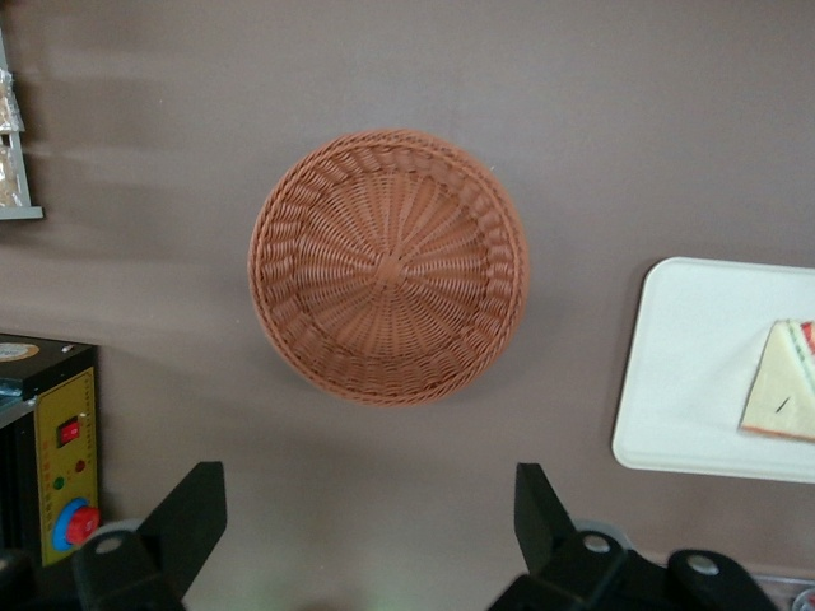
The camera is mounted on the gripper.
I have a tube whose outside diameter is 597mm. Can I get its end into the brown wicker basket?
no
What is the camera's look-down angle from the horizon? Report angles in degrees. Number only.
77
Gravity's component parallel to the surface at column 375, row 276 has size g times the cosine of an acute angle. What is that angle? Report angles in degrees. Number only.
89
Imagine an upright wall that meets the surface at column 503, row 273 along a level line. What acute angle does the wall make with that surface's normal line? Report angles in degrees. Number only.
63
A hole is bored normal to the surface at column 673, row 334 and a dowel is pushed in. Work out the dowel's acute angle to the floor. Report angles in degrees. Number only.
90
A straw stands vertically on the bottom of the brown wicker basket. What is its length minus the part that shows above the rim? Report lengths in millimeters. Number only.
47
